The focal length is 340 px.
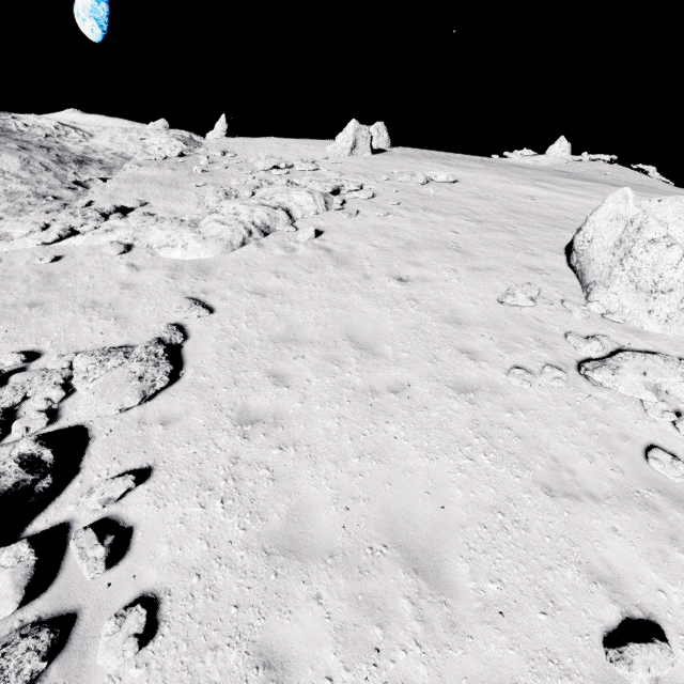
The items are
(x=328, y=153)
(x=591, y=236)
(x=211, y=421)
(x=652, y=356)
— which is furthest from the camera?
(x=328, y=153)

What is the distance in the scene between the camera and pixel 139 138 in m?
24.6

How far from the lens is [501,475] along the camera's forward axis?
5418 millimetres

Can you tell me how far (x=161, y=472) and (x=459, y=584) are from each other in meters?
4.54

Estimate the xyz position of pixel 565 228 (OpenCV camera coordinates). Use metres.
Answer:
(8.87, -4.51, 13.55)

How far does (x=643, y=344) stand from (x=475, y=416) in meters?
4.92

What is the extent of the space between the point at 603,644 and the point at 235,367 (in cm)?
677

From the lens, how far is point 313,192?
14.7 m

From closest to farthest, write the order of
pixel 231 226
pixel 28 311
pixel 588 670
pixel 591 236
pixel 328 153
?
pixel 588 670, pixel 28 311, pixel 591 236, pixel 231 226, pixel 328 153

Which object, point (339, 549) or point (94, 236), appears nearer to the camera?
point (339, 549)

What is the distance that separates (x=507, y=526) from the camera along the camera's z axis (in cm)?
485

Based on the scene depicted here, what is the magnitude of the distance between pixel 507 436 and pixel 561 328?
12.8 ft

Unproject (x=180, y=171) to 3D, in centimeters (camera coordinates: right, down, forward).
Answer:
(-930, -979, 1964)

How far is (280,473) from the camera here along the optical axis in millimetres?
5383

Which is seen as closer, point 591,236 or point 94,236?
point 591,236

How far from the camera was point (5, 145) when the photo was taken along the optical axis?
16.1 meters

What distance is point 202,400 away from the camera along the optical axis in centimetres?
644

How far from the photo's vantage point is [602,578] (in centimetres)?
439

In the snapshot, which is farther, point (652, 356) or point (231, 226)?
point (231, 226)

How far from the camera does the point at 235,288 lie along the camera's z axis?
372 inches

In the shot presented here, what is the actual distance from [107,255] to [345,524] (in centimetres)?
1092

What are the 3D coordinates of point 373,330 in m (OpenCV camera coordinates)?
(0.75, -0.27, 8.11)

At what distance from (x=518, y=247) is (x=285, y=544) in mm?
11685
